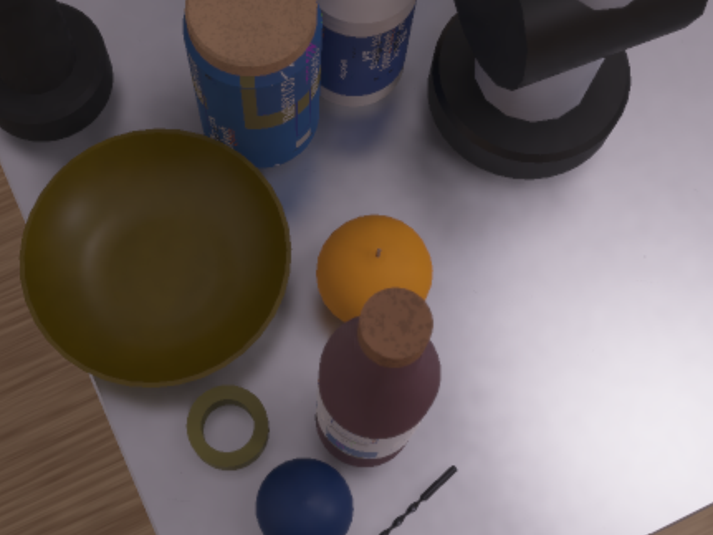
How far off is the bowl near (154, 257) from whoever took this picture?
66.8 centimeters

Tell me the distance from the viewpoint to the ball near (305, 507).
57.3 centimeters

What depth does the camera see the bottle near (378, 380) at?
46.4 centimeters

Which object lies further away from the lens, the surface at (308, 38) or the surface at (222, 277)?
the surface at (222, 277)

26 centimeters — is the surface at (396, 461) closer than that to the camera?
no

